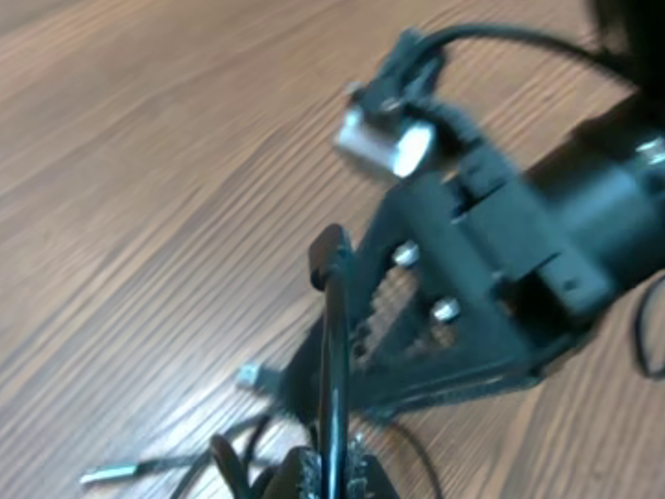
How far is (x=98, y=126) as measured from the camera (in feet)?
1.608

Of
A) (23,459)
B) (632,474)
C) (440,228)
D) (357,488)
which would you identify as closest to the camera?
(357,488)

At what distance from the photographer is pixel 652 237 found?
185 millimetres

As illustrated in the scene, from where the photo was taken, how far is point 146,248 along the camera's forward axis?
427mm

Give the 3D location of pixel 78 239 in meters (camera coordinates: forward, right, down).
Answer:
(0.424, -0.178, -0.007)

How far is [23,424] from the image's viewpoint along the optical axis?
0.346 metres

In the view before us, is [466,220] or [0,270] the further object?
[0,270]

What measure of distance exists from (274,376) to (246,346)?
0.027 m

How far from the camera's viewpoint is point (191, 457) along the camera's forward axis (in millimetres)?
346

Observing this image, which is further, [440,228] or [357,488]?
[440,228]

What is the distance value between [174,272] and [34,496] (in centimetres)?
16.0

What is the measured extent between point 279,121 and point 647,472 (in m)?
0.380

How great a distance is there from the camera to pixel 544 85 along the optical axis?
59.0 centimetres

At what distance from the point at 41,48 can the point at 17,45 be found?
21 mm

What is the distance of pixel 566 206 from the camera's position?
0.188 metres

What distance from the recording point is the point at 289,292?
418 millimetres

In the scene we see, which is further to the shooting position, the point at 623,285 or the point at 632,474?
the point at 632,474

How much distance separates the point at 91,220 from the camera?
0.435m

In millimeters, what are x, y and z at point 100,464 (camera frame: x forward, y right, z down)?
(338, -131, 122)

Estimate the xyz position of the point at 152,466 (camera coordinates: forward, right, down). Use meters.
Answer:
(0.340, -0.103, 0.124)

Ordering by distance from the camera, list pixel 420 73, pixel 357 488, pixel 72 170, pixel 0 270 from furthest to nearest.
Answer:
pixel 72 170 → pixel 0 270 → pixel 420 73 → pixel 357 488

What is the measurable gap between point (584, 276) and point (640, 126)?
60 millimetres

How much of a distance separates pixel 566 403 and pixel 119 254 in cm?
32.1
